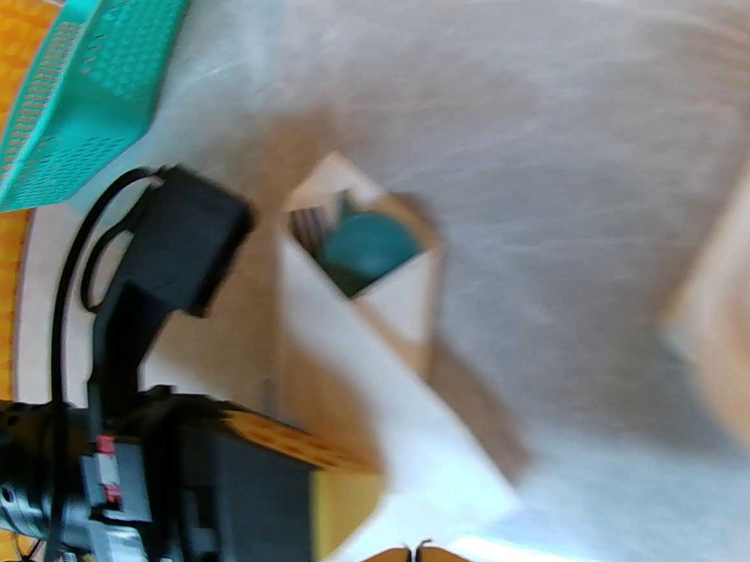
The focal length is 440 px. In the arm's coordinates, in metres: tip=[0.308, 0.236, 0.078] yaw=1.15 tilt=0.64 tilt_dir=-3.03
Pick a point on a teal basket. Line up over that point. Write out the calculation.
Teal basket: at (87, 100)
Going straight down, the gripper lands at: (478, 476)
Error right in the image ≈ -0.227 m
Error up in the image ≈ 0.213 m
Image right, in the arm's axes = (cos(yaw), sin(yaw)) = (cos(1.15), sin(1.15)) = (0.408, 0.913)
Image up, in the arm's axes = (-sin(yaw), cos(yaw)) = (-0.913, 0.408)
Move = error right · image right + error up · image up = -0.227 · (0.408, 0.913) + 0.213 · (-0.913, 0.408) = (-0.287, -0.120) m
New position = tip + move = (0.308, 0.236) + (-0.287, -0.120) = (0.021, 0.116) m
Length of the move = √((-0.287)² + (-0.120)²) = 0.311 m
Lined up to begin with (within 0.02 m)? 0.311 ≥ 0.02, so no
